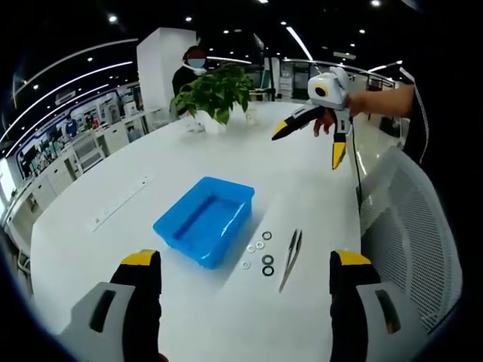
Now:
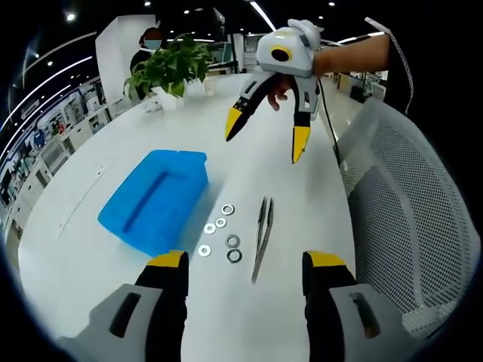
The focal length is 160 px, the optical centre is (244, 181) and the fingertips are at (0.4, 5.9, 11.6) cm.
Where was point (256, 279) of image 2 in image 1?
[282, 290]
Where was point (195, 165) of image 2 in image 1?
[243, 197]
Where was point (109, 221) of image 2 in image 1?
[164, 230]
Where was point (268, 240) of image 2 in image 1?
[295, 261]
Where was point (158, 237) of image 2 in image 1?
[208, 250]
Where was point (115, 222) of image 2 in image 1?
[168, 232]
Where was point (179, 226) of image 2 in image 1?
[227, 244]
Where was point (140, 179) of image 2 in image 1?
[193, 200]
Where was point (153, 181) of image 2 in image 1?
[202, 202]
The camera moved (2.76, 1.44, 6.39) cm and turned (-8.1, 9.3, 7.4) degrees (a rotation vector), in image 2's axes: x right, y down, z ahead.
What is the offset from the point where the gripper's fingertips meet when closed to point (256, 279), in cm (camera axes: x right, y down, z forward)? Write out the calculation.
Same point in image 1: (282, 290)
Lens distortion: too large to triangulate
Depth: about 15.2 cm
Right of the camera: about 1.3 cm
Down from the camera: about 10.9 cm
From the fingertips = (right, down, depth) - fingertips = (1.3, 10.9, 15.2) - (0.4, 5.9, 11.6) = (0.9, 5.0, 3.6) cm
Would closing now pinch that exact spot? no
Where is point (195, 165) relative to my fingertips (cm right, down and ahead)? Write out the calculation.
Same point in image 1: (243, 197)
Lens distortion: too large to triangulate
Depth: about 25.2 cm
Right of the camera: about -8.1 cm
Down from the camera: about -2.6 cm
From the fingertips = (right, down, depth) - fingertips = (-8.1, -2.6, 25.2) - (0.4, 5.9, 11.6) = (-8.5, -8.5, 13.6) cm
Would closing now pinch that exact spot? no
